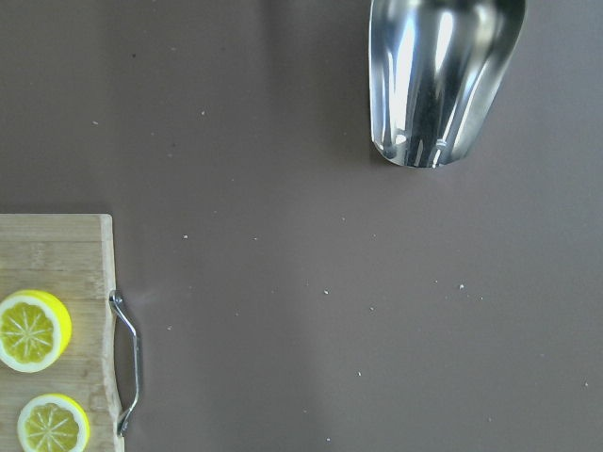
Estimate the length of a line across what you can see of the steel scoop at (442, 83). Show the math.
True size ≈ 8.7 cm
Edges: (369, 83), (499, 83)
Size in pixels = 499 − 369 = 130 px
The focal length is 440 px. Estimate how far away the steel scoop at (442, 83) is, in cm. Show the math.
Depth = focal length × true size ÷ size in pixels = 440 × 8.7 ÷ 130 = 29.4 cm
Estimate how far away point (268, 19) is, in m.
0.322
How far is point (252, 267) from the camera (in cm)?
34.0
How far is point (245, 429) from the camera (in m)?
0.352
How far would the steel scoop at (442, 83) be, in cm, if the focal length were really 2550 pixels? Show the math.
Depth = focal length × true size ÷ size in pixels = 2550 × 8.7 ÷ 130 = 170.7 cm
